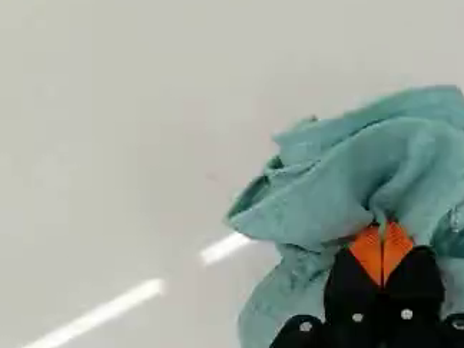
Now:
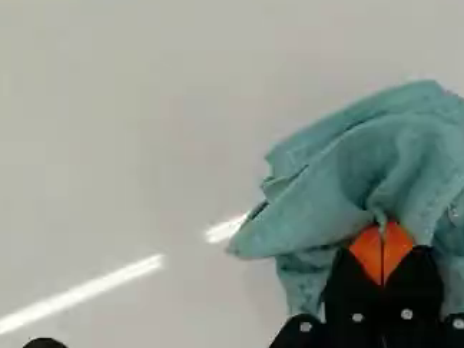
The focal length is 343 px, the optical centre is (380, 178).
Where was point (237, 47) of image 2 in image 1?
[161, 79]
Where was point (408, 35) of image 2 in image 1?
[315, 56]
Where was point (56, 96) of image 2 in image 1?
[2, 138]
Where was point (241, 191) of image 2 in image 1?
[172, 215]
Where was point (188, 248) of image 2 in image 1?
[127, 273]
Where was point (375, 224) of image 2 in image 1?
moved
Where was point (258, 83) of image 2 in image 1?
[182, 112]
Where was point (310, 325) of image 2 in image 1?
on the gripper
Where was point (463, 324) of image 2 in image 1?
on the gripper
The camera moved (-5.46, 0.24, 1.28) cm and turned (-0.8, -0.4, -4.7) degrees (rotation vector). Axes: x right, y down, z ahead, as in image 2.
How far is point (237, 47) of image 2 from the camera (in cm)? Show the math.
Same point in image 1: (161, 79)
Lens distortion: small
With the camera's turn undone = (161, 79) rotated by (0.8, 0.4, 4.7) degrees = (172, 57)
Disparity in x = 172 − 237 = -65 px
Pixels from centre = 172 − 380 = -208 px
Depth = (focal length × move right − pixels from centre × move ahead) / disparity = (343 × (-5.46) − (-208) × 1.28) / (-65) = (-1872.78 − (-266.24)) / (-65) = -1606.54 / (-65) = 24.7 cm
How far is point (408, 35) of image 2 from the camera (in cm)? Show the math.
Same point in image 1: (315, 56)
Lens distortion: small
With the camera's turn undone = (315, 56) rotated by (0.8, 0.4, 4.7) degrees = (328, 46)
Disparity in x = 328 − 408 = -80 px
Pixels from centre = 328 − 380 = -52 px
Depth = (focal length × move right − pixels from centre × move ahead) / disparity = (343 × (-5.46) − (-52) × 1.28) / (-80) = (-1872.78 − (-66.56)) / (-80) = -1806.22 / (-80) = 22.6 cm
